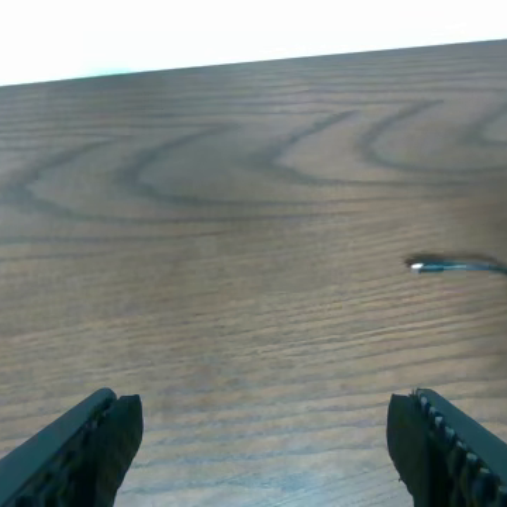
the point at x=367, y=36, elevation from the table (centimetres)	1.7
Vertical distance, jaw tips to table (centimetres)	23.9
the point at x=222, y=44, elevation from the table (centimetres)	2.3
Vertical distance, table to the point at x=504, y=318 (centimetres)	0.0
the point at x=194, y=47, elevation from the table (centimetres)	2.2
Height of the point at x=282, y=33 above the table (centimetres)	2.9
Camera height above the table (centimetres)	34.0
